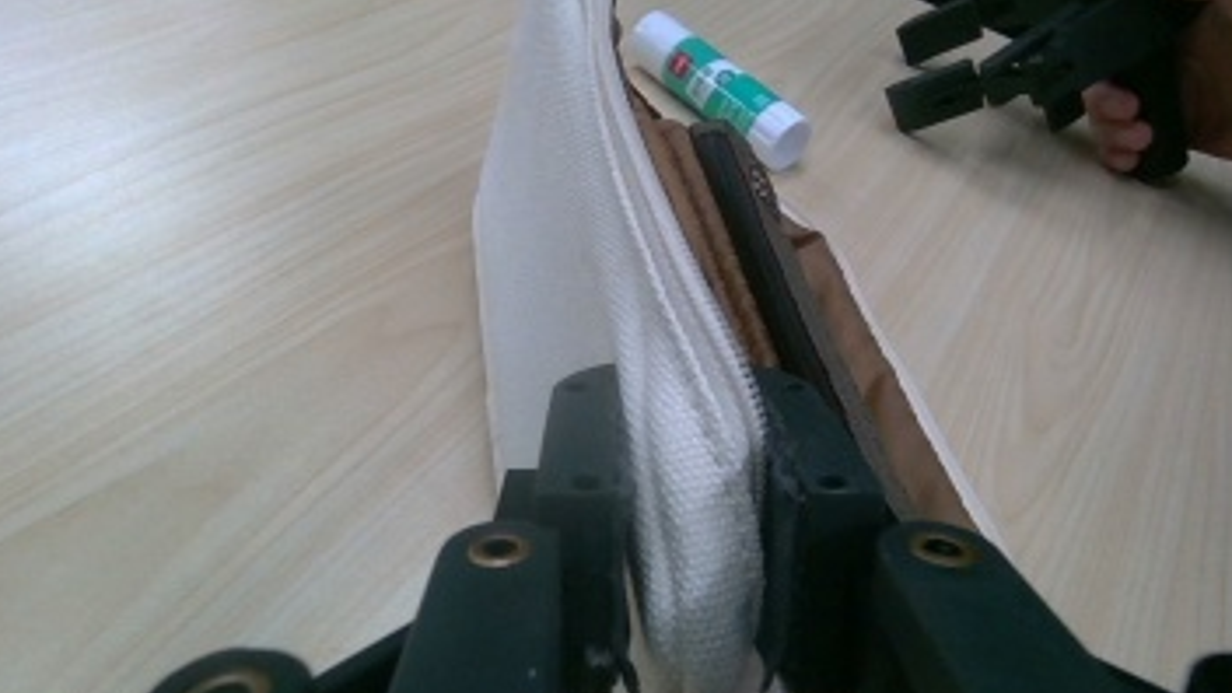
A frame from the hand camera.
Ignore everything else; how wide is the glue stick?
The glue stick: about 23 millimeters.
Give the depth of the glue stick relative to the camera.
That's 326 millimeters.
